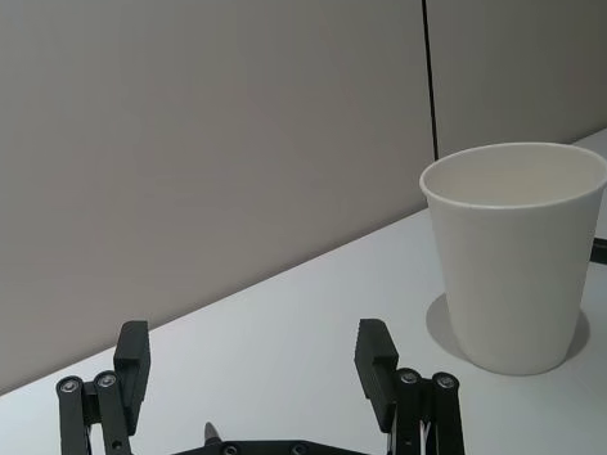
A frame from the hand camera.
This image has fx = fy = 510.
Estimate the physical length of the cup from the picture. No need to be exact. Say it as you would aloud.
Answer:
thirteen centimetres
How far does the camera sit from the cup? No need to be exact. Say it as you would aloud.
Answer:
twenty-four centimetres
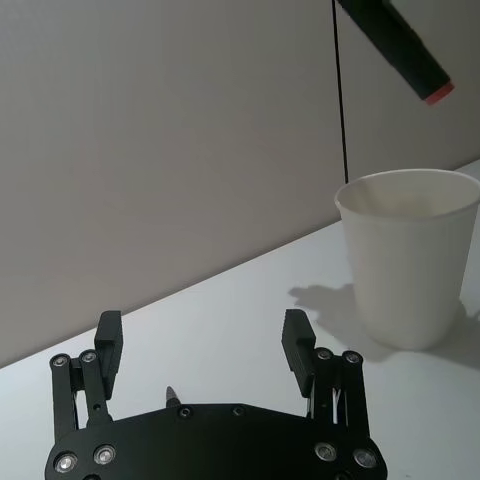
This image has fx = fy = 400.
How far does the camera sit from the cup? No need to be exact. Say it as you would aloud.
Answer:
twenty-three centimetres
